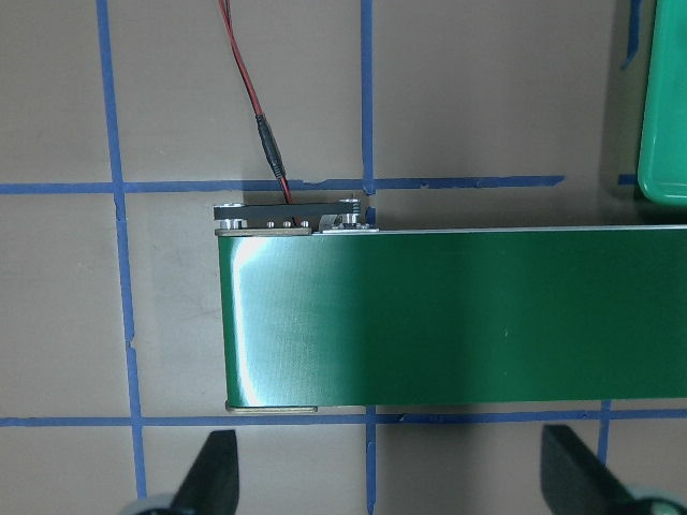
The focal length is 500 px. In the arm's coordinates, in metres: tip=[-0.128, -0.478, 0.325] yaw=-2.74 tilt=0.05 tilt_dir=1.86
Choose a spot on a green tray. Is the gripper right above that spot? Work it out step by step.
Green tray: at (663, 138)
Where the gripper would land: (362, 280)
Error right in the image ≈ 0.284 m
Error up in the image ≈ 0.119 m
Image right, in the arm's axes = (cos(yaw), sin(yaw)) = (cos(-2.74), sin(-2.74)) = (-0.920, -0.391)
Image up, in the arm's axes = (-sin(yaw), cos(yaw)) = (0.391, -0.920)
Move = error right × image right + error up × image up = 0.284 × (-0.920, -0.391) + 0.119 × (0.391, -0.920) = (-0.215, -0.221) m
Target = tip + move = (-0.128, -0.478) + (-0.215, -0.221) = (-0.343, -0.699) m
Distance to move = √((-0.215)² + (-0.221)²) = 0.308 m
Lined up (within 0.02 m)? 0.308 ≥ 0.02, so no
